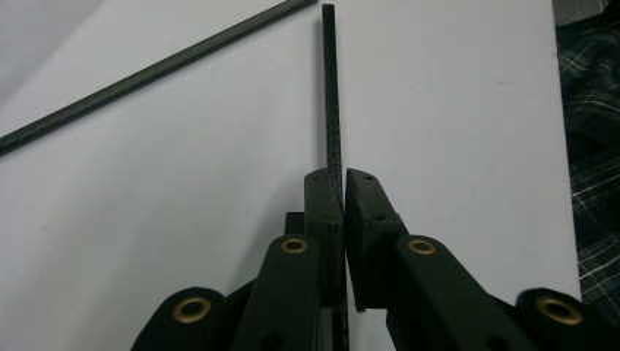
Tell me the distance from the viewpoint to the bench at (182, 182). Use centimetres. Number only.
11.8
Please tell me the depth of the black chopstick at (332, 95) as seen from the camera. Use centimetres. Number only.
13.8
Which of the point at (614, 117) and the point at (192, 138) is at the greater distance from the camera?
point at (614, 117)
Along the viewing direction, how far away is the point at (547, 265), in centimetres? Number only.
12.1
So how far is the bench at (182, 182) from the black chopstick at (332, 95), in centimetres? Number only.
7.1
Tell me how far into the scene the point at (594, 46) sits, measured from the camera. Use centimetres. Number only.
29.8
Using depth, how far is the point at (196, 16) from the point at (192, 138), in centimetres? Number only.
6.9
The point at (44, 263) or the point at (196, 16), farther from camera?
point at (196, 16)
